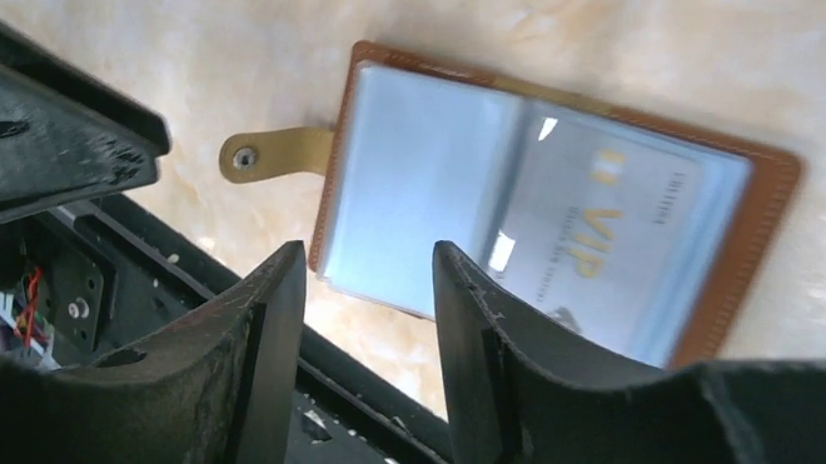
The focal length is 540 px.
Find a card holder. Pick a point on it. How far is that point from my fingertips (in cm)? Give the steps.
Where the fingertips would meet: at (369, 251), depth ≈ 14.9 cm
Card holder: at (610, 204), depth ≈ 18.3 cm
Ahead = object depth − fingertip depth = 18.3 − 14.9 = 3.4 cm
Right of the fingertips ≈ 8.1 cm
Down from the fingertips ≈ -1.1 cm
Total distance = √(ahead² + right² + down²) = √(3.4² + 8.1² + (-1.1)²) = 8.9 cm
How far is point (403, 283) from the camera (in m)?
0.22
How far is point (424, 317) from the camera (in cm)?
22.5
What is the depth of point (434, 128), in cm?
20.5
